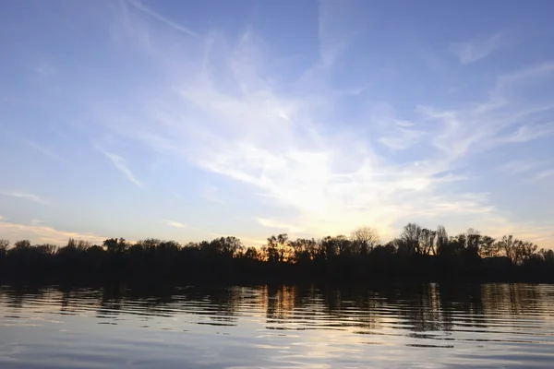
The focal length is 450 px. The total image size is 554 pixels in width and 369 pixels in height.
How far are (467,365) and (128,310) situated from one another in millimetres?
26945

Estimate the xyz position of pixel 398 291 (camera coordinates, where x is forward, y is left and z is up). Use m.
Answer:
(71.00, -19.16, -16.97)

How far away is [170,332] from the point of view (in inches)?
909

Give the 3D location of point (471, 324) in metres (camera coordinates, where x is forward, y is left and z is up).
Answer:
(27.77, -11.99, -8.63)

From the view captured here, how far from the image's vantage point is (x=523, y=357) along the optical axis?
17.3 m

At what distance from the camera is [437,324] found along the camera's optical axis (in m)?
27.8

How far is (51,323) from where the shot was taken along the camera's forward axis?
86.5 feet

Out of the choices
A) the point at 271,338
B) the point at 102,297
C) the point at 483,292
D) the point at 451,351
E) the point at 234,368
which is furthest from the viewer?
the point at 483,292

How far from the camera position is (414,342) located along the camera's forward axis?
66.9 feet

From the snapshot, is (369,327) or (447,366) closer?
(447,366)

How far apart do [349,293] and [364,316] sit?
33.1 metres

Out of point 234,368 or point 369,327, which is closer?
point 234,368

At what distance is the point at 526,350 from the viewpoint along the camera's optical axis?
62.0 ft

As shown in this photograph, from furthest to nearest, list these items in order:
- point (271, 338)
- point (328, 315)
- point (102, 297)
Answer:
1. point (102, 297)
2. point (328, 315)
3. point (271, 338)

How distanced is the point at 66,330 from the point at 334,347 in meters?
14.1

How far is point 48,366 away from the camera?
15.1 m

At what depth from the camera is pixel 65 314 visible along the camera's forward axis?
103 feet

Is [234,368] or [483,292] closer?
[234,368]

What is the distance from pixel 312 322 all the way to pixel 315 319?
1.81 m

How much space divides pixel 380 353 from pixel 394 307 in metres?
24.1

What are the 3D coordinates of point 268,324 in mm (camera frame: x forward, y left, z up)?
(27578, 538, -8573)

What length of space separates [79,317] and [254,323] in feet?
37.5

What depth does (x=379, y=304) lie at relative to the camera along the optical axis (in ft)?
142
